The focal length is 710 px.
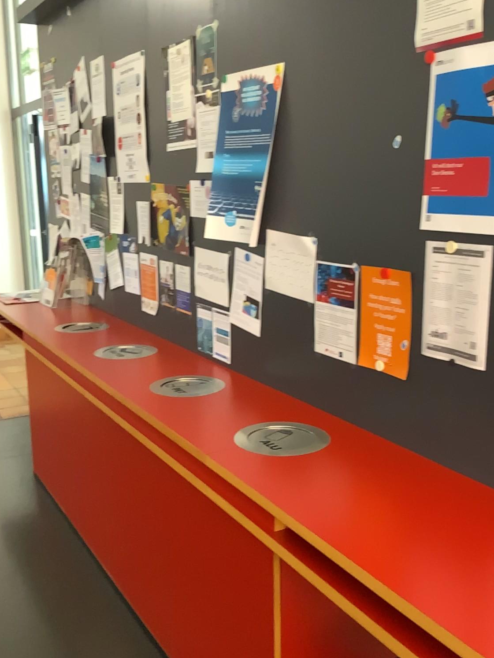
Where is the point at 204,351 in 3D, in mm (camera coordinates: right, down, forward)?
(-177, 94, 2946)

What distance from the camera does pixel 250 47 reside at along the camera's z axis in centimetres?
242

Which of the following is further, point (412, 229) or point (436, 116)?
point (412, 229)

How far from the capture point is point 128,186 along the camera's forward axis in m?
3.53

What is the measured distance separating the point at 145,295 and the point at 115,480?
108 cm

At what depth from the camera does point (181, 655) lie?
2.26 meters

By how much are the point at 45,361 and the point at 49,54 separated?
2.19m

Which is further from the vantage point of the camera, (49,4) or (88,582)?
(49,4)

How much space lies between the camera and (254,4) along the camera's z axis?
2362mm

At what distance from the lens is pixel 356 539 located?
1462 millimetres

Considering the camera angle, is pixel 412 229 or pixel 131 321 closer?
pixel 412 229

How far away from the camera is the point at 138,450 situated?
7.81 ft

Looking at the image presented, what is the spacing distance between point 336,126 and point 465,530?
1.17 m

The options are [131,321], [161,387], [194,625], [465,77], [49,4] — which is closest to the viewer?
[465,77]

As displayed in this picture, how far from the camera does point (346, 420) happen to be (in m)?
2.15

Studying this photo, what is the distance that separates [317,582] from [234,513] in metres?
0.37

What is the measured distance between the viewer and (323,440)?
2.03 meters

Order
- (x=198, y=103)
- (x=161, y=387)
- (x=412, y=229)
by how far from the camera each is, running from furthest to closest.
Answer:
(x=198, y=103) → (x=161, y=387) → (x=412, y=229)

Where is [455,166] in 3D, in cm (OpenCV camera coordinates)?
(49, -38, 167)

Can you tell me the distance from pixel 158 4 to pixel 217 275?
48.0 inches

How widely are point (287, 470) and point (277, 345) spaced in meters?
0.70

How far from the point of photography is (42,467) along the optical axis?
3688 millimetres

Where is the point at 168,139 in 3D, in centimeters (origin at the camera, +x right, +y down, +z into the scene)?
(-34, -82, 306)
